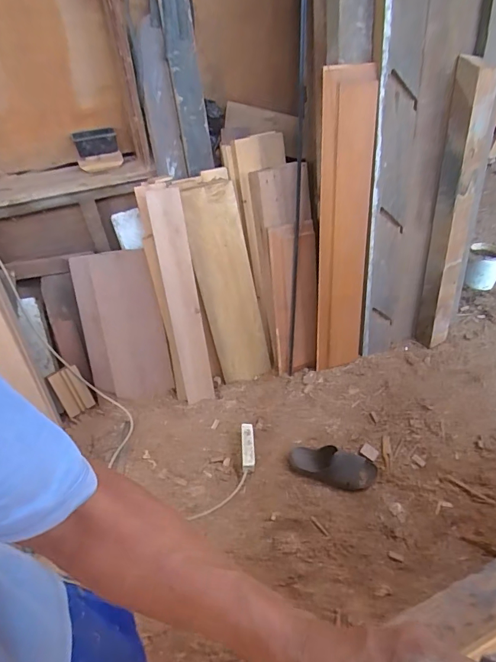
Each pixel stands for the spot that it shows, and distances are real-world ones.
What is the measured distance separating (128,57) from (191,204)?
430 millimetres

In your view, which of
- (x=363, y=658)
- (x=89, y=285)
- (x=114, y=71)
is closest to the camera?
(x=363, y=658)

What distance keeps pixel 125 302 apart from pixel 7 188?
1.656ft

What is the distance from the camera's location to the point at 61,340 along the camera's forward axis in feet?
5.003

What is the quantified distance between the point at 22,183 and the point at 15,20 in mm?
427

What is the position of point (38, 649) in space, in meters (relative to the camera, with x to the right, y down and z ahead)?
(-0.223, 0.339, 0.433)

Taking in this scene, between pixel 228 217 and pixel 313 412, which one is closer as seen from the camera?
pixel 228 217

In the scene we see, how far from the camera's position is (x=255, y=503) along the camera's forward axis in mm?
1254

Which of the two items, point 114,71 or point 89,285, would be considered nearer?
point 114,71

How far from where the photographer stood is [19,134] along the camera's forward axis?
1.231 m

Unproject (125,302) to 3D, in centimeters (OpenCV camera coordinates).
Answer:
(-44.6, -10.4, 147.9)

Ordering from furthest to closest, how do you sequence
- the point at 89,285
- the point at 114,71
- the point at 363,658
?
the point at 89,285
the point at 114,71
the point at 363,658

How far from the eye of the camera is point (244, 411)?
1520 mm

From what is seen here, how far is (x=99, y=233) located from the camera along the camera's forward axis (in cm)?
144.5

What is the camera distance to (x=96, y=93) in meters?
1.213

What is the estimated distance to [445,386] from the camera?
63.20 inches

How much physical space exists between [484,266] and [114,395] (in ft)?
6.034

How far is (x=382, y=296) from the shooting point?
156.9cm

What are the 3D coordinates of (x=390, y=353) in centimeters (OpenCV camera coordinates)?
(60.0, 9.3, 171.0)

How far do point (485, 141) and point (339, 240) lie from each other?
642 millimetres

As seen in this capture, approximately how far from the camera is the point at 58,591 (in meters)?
0.500

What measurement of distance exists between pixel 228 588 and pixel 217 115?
4.388ft

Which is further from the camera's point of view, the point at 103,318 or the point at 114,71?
the point at 103,318
